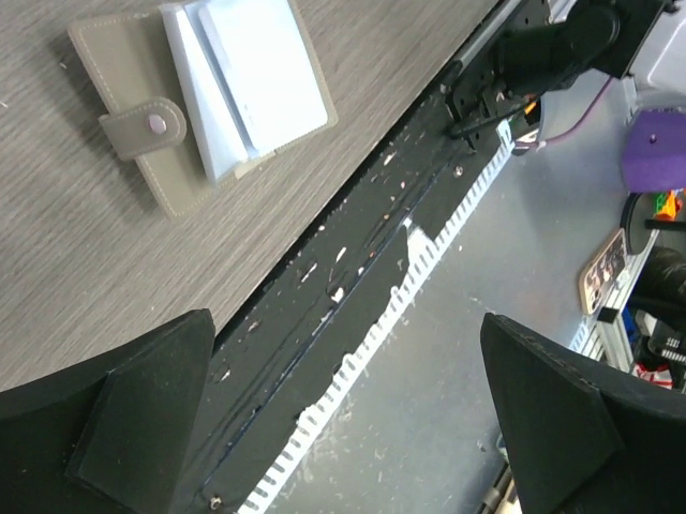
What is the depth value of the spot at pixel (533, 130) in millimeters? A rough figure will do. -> 528
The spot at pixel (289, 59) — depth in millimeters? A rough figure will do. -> 303
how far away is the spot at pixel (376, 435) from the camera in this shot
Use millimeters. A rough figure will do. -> 434
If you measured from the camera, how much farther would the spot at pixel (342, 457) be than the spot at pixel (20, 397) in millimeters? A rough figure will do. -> 333
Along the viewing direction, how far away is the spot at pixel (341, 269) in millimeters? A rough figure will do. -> 380
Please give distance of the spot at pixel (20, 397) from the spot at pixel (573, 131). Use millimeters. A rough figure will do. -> 659
